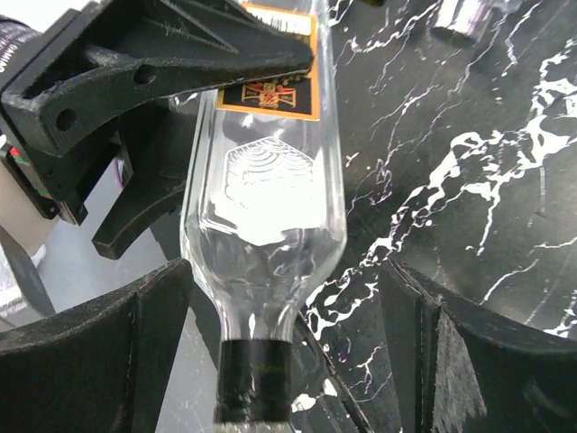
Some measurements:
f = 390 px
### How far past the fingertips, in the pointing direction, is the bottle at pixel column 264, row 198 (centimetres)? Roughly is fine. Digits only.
2

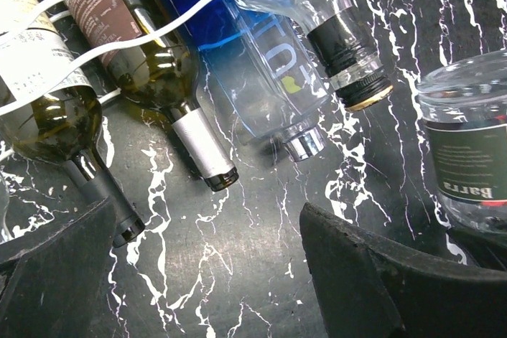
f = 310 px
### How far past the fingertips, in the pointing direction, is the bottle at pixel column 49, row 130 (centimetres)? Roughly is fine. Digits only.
8

